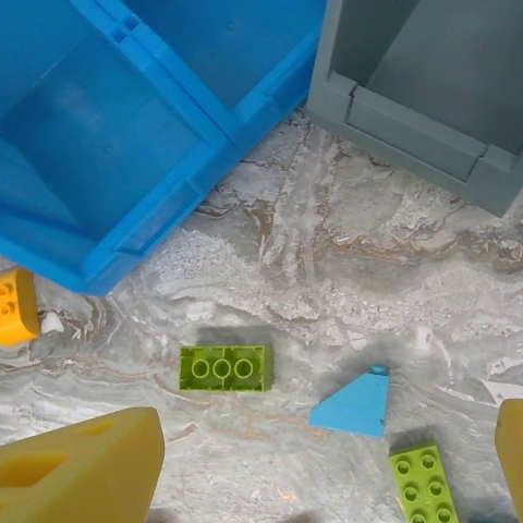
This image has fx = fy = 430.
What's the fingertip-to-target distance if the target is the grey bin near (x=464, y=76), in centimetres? 31.7cm.
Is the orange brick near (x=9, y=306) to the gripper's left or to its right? Left.
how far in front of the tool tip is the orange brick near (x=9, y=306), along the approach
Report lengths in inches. 8.8in.
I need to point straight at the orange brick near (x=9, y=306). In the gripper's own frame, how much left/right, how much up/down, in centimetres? Left: 25.3cm, down: 10.5cm.
